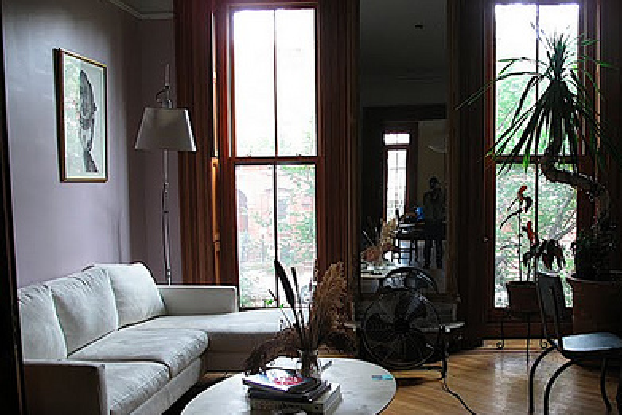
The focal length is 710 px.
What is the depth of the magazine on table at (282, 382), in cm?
295.3
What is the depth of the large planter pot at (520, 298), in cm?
502.7
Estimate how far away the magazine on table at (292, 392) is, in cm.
285.9
